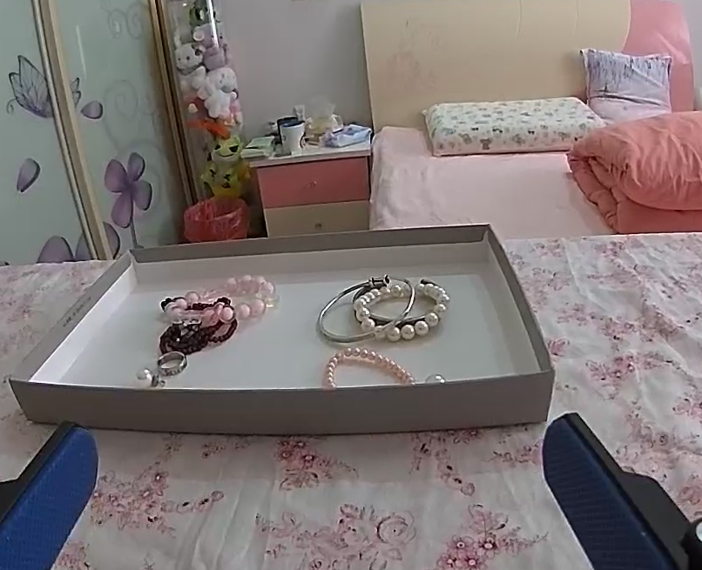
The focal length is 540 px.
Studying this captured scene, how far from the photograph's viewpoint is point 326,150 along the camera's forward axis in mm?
1985

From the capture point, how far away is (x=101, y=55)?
162.0 cm

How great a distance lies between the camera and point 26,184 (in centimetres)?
128.1

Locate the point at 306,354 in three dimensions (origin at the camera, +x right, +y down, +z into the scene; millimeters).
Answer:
(-29, 46, 352)

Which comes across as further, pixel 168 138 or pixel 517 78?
pixel 168 138

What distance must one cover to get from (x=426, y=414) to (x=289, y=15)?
7.092 feet

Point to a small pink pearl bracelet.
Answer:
(367,369)

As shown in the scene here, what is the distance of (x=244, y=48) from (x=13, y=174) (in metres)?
1.236

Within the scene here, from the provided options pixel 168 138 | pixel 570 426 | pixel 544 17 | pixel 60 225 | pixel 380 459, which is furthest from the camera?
pixel 168 138

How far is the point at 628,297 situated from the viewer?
369mm

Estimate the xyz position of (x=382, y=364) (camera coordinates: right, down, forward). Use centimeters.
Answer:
(2.0, 4.9, 33.0)

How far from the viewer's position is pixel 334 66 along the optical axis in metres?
2.135

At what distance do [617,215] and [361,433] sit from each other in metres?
1.101

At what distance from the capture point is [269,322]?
15.42 inches

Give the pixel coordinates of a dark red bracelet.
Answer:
[192,336]

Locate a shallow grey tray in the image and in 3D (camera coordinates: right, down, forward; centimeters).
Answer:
[234, 411], at (-6.1, 6.7, 27.4)

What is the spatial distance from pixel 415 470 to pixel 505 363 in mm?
100

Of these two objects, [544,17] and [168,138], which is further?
[168,138]

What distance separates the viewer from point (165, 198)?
215.2cm

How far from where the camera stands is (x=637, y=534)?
6.9cm
